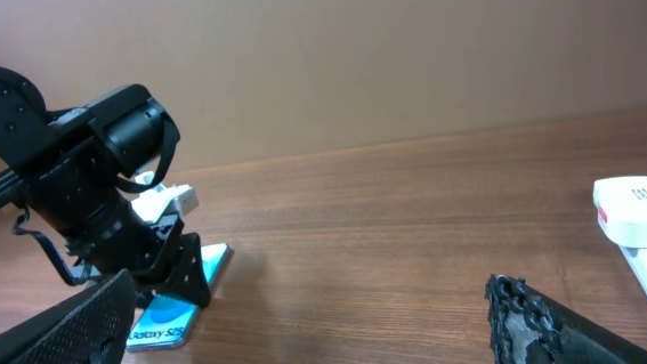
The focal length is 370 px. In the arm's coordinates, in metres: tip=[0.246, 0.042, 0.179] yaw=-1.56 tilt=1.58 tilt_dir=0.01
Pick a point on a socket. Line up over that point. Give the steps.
Socket: pixel (643, 210)
Spot straight below the gripper: below the picture
Gap right in the picture ≈ 0.210 m
Gap up in the picture ≈ 0.156 m
Picture right, in the arm's axes = (cos(yaw), sin(yaw)) = (cos(-1.56), sin(-1.56)) = (0.011, -1.000)
Picture up, in the arm's axes = (-sin(yaw), cos(yaw)) = (1.000, 0.011)
Move = gap right × picture right + gap up × picture up = 0.210 × (0.011, -1.000) + 0.156 × (1.000, 0.011) = (0.158, -0.208) m
Target = tip + move = (0.246, 0.042) + (0.158, -0.208) = (0.404, -0.166) m
Distance to move = √(0.158² + (-0.208)²) = 0.261 m
Lined up before the move (within 0.02 m)? 0.261 ≥ 0.02, so no
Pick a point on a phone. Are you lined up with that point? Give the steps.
Phone: pixel (169, 317)
Spot straight below the gripper: below the picture
Gap right in the picture ≈ -0.202 m
Gap up in the picture ≈ 0.200 m
Picture right, in the arm's axes = (cos(yaw), sin(yaw)) = (cos(-1.56), sin(-1.56)) = (0.011, -1.000)
Picture up, in the arm's axes = (-sin(yaw), cos(yaw)) = (1.000, 0.011)
Move = gap right × picture right + gap up × picture up = -0.202 × (0.011, -1.000) + 0.200 × (1.000, 0.011) = (0.198, 0.204) m
Target = tip + move = (0.246, 0.042) + (0.198, 0.204) = (0.444, 0.246) m
Distance to move = √(0.198² + 0.204²) = 0.284 m
Lined up (within 0.02 m)? 0.284 ≥ 0.02, so no
